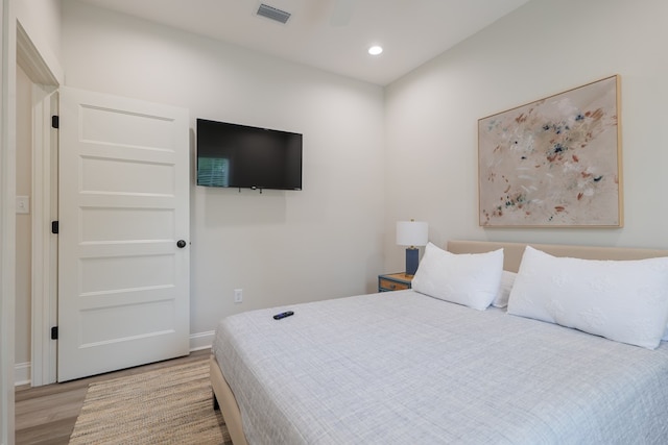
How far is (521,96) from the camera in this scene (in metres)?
2.44

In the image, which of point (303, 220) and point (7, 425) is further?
point (303, 220)

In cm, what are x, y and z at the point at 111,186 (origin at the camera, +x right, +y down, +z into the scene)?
(-171, -28, 238)

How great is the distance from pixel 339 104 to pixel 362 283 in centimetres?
212

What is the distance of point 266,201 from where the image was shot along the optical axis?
3.15 meters

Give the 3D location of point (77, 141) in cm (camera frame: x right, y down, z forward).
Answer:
(-187, -59, 227)

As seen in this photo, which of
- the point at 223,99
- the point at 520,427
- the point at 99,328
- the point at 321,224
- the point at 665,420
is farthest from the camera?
the point at 321,224

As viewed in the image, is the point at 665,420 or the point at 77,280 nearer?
the point at 665,420

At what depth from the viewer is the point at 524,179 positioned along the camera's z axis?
2.38 meters

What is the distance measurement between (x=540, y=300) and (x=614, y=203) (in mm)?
826

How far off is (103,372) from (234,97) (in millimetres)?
2548

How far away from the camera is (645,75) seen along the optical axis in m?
1.82

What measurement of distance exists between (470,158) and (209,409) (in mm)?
2793

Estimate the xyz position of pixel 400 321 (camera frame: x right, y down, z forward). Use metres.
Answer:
(0.37, 0.56, 1.75)

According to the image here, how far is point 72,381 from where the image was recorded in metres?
2.24

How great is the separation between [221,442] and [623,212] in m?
2.67

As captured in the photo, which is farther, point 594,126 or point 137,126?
point 137,126

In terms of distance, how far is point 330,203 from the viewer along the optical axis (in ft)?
11.5

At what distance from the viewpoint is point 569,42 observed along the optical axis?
216 centimetres

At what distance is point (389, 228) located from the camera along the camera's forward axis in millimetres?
3793

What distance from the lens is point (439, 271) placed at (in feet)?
7.54

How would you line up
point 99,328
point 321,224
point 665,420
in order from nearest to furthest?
point 665,420 → point 99,328 → point 321,224

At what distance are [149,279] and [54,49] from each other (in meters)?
1.77
